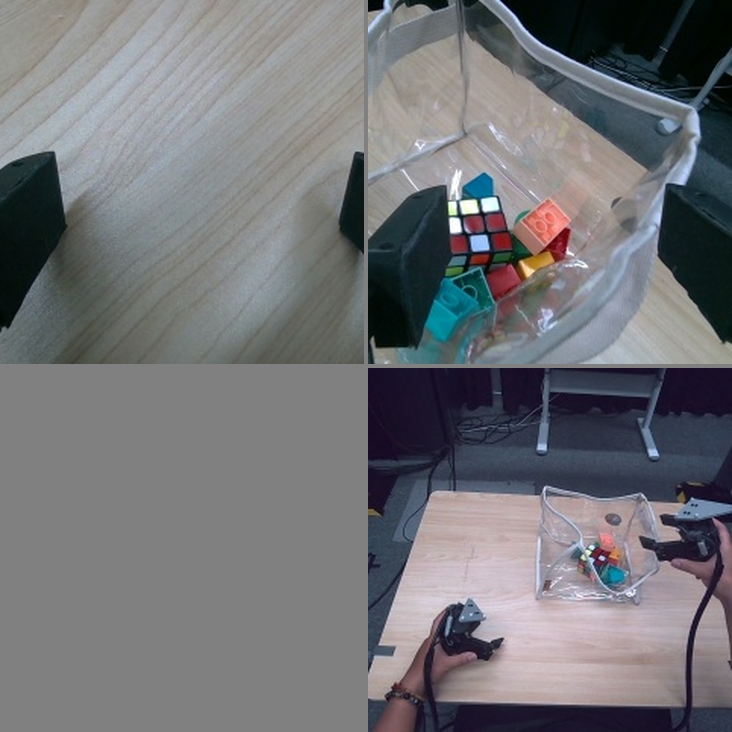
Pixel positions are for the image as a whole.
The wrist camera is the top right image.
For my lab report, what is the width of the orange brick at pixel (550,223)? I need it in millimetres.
About 32 millimetres

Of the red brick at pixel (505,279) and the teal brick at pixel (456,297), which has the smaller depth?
The teal brick

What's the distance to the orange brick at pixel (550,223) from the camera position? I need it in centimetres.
About 30.8 centimetres

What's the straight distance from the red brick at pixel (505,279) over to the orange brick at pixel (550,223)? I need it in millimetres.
About 67 millimetres

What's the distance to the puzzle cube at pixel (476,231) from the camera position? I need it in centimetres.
About 27.3 centimetres

